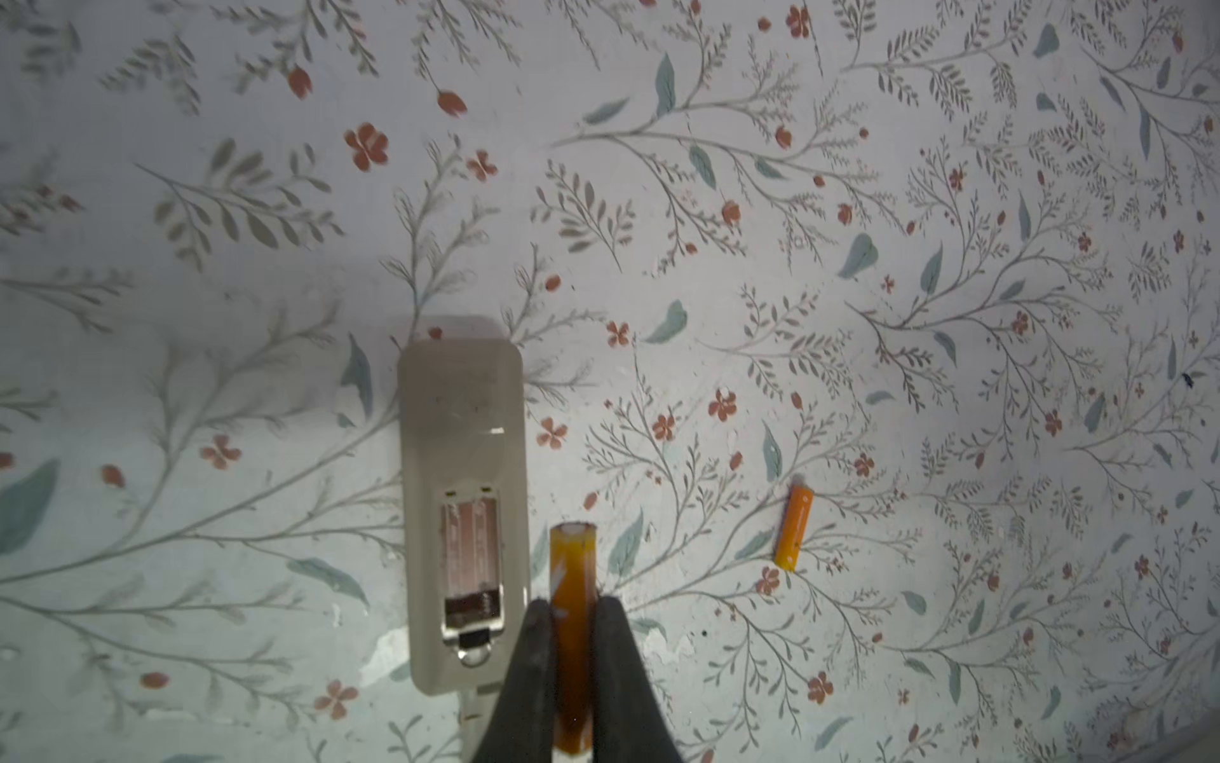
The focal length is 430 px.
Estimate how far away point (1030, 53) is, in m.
0.291
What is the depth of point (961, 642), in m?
0.281
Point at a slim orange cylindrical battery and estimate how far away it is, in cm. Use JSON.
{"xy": [802, 496], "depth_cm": 23.0}
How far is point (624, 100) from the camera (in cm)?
20.6
